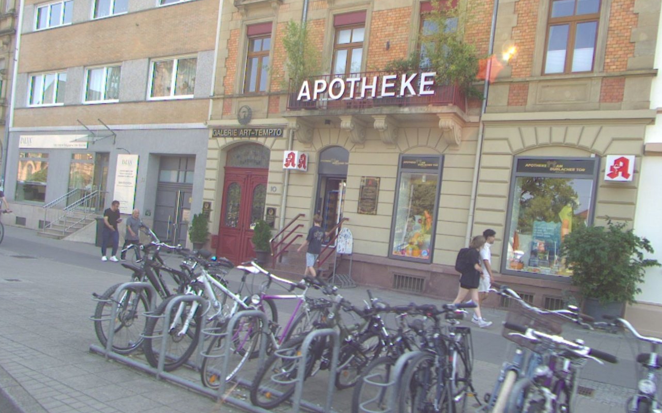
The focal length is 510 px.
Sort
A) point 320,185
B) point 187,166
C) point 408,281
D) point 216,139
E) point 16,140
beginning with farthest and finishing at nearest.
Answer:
point 16,140
point 187,166
point 216,139
point 320,185
point 408,281

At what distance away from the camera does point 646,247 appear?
9807 mm

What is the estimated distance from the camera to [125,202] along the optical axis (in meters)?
19.9

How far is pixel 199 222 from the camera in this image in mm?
16895

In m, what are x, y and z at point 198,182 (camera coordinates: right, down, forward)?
(-4.62, -0.80, 17.95)

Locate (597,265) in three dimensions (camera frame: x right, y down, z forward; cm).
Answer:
(533, 114, 999)

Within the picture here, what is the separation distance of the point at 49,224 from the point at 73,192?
1.80 meters

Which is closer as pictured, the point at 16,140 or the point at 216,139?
the point at 216,139

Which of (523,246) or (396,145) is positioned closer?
(523,246)

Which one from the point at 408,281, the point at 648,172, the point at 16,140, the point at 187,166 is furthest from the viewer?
the point at 16,140

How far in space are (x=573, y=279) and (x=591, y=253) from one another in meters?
0.77

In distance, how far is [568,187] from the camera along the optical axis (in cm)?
1434

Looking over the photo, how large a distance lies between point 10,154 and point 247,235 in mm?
15405

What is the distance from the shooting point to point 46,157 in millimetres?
26485

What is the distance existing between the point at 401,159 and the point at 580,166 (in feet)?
14.5

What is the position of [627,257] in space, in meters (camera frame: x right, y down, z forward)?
(5.73, 0.96, 9.67)

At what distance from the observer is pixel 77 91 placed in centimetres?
2233

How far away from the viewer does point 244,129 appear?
54.5ft

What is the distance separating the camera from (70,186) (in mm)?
22253

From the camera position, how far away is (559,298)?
1130 cm

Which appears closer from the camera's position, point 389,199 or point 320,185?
point 389,199

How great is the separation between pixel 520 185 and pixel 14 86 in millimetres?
23900

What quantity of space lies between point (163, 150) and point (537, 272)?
13.6 metres
